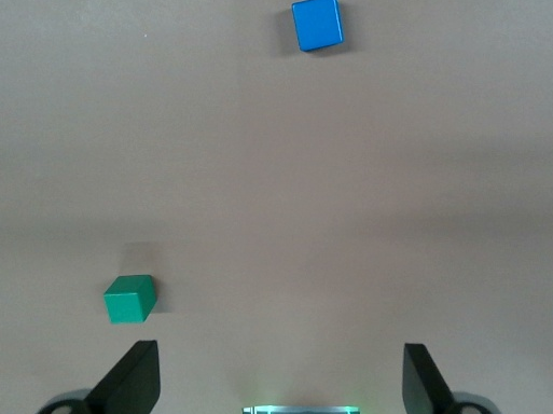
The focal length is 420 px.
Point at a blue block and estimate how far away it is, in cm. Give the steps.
Pixel: (316, 16)
Opposite edges: (295, 27), (339, 19)
Size in pixels = sqrt((339 - 295)^2 + (27 - 19)^2) = 45 px
True size: about 4.9 cm
Distance = focal length * true size / size in pixels = 420 * 4.9 / 45 = 45.7 cm
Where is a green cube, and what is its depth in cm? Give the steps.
Pixel: (129, 298)
Opposite edges: (105, 301), (155, 297)
Size in pixels = sqrt((155 - 105)^2 + (301 - 297)^2) = 50 px
True size: about 6.8 cm
Distance = focal length * true size / size in pixels = 420 * 6.8 / 50 = 57.1 cm
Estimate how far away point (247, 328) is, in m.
0.64
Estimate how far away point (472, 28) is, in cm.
49.8
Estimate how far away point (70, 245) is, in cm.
59.1
